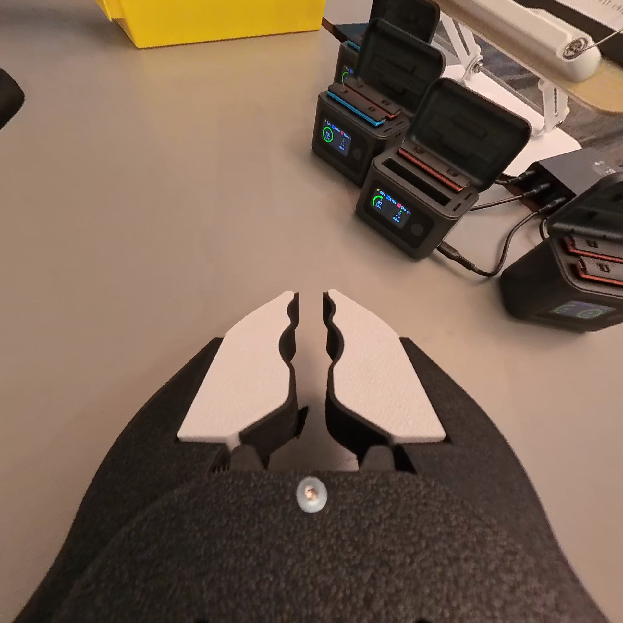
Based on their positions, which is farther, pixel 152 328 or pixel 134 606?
pixel 152 328

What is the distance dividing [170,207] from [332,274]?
0.461ft

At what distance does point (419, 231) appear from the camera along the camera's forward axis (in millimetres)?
195

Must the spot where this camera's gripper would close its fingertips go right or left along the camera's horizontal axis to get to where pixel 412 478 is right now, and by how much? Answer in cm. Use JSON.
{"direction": "right", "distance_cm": 2.0}

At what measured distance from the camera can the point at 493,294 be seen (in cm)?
21.3

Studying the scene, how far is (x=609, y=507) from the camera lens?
153mm

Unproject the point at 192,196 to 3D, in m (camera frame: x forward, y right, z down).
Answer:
(0.218, -0.099, -0.096)

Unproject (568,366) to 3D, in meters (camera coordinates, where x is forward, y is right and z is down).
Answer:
(0.192, 0.189, 0.040)

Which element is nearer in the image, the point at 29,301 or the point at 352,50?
the point at 29,301

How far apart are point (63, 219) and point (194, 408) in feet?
0.70

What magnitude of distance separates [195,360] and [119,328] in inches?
4.39

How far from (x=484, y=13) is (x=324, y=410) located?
0.34 meters

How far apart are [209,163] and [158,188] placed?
0.171 ft

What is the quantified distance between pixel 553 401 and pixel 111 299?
0.991 feet

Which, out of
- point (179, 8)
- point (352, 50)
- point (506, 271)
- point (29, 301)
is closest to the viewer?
point (29, 301)

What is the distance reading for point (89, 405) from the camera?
14.1 centimetres

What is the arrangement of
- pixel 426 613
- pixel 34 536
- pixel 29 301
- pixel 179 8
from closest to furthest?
pixel 426 613, pixel 34 536, pixel 29 301, pixel 179 8

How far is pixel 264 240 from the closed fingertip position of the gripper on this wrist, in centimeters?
8.8

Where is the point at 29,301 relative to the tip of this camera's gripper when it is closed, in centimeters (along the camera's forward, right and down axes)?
(1.7, -17.5, 0.3)

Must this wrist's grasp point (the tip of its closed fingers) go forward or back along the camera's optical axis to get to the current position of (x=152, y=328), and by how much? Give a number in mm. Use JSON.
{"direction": "forward", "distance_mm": 20}

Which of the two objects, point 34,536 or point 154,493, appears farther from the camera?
point 34,536

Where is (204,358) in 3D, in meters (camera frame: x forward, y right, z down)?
(0.086, -0.035, 0.016)

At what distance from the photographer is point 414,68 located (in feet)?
0.69

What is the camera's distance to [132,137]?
24.0 cm

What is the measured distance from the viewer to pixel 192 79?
11.61 inches

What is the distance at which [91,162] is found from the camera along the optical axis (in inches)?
8.65

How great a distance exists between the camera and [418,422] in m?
0.07
